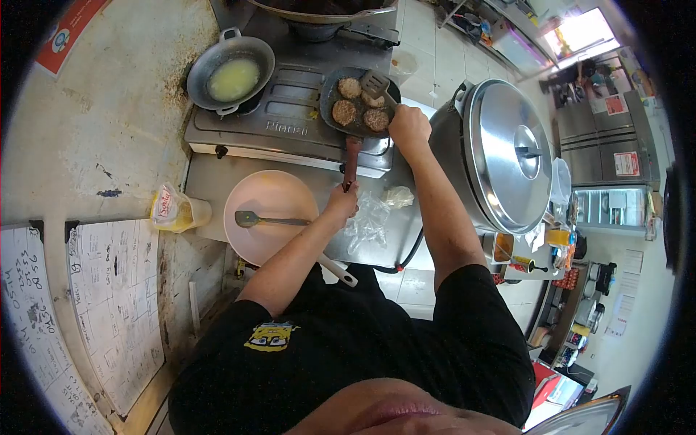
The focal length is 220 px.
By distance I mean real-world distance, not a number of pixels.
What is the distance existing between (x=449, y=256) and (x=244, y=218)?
0.604 m

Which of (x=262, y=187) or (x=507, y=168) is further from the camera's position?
(x=262, y=187)

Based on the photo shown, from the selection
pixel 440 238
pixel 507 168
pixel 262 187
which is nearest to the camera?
pixel 440 238

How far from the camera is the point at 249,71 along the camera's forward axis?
558mm

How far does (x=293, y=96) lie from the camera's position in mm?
630

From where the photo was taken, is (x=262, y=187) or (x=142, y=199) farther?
(x=262, y=187)

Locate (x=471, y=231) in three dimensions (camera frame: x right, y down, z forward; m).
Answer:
(0.245, 0.022, 0.366)

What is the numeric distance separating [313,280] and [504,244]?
36.21 inches

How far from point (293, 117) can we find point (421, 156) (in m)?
0.419

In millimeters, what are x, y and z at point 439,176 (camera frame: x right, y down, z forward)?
(191, -82, 392)

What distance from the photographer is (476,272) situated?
0.324m

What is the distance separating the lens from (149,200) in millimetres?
486

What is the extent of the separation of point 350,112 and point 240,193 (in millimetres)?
434

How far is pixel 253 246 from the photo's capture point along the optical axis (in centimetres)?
73.7

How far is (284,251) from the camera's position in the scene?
0.472 m

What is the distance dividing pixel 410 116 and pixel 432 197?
0.175 meters

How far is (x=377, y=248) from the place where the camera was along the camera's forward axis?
2.626ft

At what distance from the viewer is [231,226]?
0.691 meters

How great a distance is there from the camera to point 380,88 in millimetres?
575

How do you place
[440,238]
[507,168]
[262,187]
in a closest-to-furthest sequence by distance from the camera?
1. [440,238]
2. [507,168]
3. [262,187]

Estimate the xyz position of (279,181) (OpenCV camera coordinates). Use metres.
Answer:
(-0.203, -0.128, 0.732)

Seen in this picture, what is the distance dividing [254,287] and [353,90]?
61.6 cm

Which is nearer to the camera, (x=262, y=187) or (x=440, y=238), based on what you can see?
(x=440, y=238)
